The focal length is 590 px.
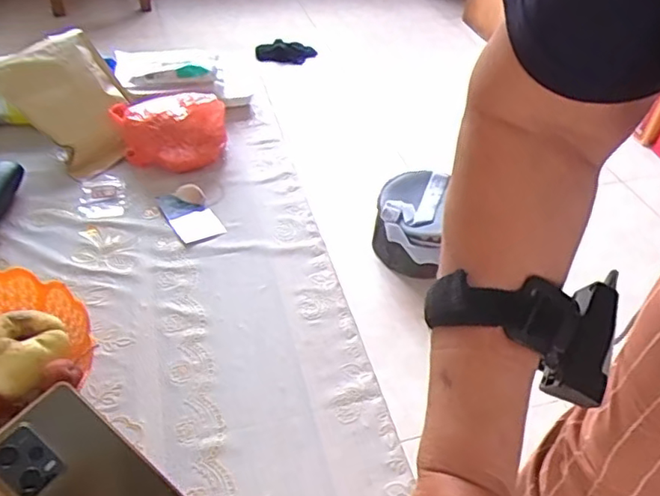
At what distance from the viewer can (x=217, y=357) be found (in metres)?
0.555

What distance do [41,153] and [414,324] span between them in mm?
811

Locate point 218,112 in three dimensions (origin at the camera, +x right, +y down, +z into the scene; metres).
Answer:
(-0.150, -0.182, 0.794)

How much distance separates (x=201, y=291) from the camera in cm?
61.5

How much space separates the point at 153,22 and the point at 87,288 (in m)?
2.403

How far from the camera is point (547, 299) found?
1.039ft

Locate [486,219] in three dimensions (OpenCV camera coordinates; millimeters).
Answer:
(85, -15, 322)

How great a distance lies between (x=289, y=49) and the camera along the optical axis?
7.470 feet

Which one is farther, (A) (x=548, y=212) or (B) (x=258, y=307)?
(B) (x=258, y=307)

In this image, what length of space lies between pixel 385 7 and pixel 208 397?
90.82 inches

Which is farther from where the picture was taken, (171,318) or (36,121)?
(36,121)

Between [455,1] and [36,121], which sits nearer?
[36,121]

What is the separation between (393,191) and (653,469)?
915mm

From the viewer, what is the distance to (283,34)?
2.599 m

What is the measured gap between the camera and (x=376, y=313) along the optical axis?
4.244 ft

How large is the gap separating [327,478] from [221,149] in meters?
0.458

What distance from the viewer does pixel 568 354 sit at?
0.342m

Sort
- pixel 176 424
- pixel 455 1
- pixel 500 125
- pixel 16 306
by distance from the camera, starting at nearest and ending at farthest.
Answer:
pixel 500 125, pixel 176 424, pixel 16 306, pixel 455 1

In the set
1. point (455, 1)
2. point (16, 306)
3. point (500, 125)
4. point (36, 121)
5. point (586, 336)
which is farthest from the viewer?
point (455, 1)

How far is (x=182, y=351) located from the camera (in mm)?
560

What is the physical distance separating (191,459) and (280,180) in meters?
0.384

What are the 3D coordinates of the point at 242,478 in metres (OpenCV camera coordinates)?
(-0.070, 0.184, 0.473)

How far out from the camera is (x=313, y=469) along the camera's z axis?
18.90 inches
